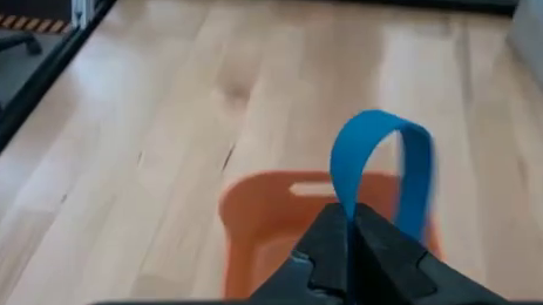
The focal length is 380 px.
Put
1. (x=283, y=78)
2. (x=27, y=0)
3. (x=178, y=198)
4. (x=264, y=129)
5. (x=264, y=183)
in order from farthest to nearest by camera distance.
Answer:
(x=27, y=0) > (x=283, y=78) > (x=264, y=129) > (x=178, y=198) > (x=264, y=183)

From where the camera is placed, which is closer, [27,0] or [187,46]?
[187,46]

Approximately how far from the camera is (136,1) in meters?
0.560

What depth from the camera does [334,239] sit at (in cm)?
7.9

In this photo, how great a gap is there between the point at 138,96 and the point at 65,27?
0.178 metres

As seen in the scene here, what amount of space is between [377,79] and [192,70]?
216mm

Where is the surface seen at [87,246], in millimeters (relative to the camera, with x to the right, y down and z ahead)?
(-154, 80, 332)

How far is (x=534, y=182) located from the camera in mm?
337

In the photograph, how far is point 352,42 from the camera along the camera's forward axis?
478mm

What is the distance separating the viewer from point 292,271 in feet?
0.218

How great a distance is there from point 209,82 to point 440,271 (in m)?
0.409

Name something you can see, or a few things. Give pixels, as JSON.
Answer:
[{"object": "wide blue rubber band", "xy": [382, 173]}]

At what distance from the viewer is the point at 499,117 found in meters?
0.388

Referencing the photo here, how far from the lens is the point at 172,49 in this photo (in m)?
0.489

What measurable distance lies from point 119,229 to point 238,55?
0.805ft

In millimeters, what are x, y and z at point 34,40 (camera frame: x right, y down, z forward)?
(-1054, -500, 1807)

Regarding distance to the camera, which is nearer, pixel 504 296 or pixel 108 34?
pixel 504 296

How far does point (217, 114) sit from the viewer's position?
1.365ft
